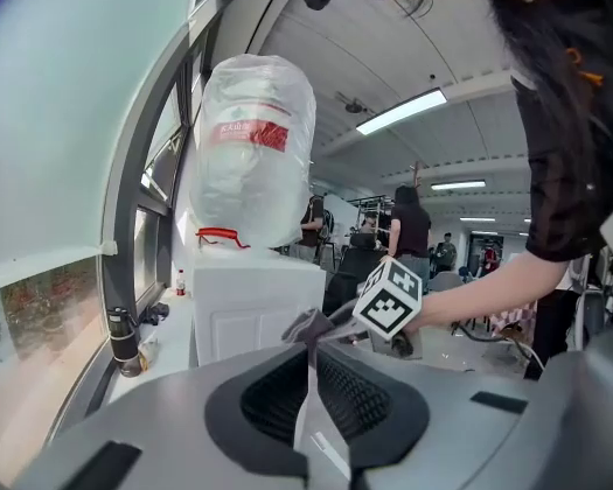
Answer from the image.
**Question:** Which is farther away in this picture, pixel column 377, row 99 or pixel column 257, row 341?
[A] pixel column 257, row 341
[B] pixel column 377, row 99
**Answer:** [B] pixel column 377, row 99

**Question:** Which is farther away in this picture, pixel column 343, row 340 or pixel column 264, row 247?
[A] pixel column 264, row 247
[B] pixel column 343, row 340
**Answer:** [A] pixel column 264, row 247

**Question:** Which is farther away in this picture, pixel column 398, row 180 or pixel column 416, row 345?
[A] pixel column 416, row 345
[B] pixel column 398, row 180
**Answer:** [B] pixel column 398, row 180

**Question:** Determine whether pixel column 374, row 163 is located at a distance greater than 500 cm from the camera.
[A] No
[B] Yes
**Answer:** [A] No

**Question:** Length of the straight line joining pixel column 377, row 99 and pixel column 398, row 180?
[A] 233.7 cm
[B] 444.0 cm
**Answer:** [A] 233.7 cm

**Question:** Distance of pixel column 257, row 341 relative to pixel column 343, row 340?
[A] 8.5 cm
[B] 4.3 cm
[C] 16.9 cm
**Answer:** [C] 16.9 cm

**Question:** Between pixel column 264, row 247 and pixel column 374, row 163, how far is it?
[A] 860.4 cm
[B] 396.5 cm
[C] 584.1 cm
**Answer:** [B] 396.5 cm

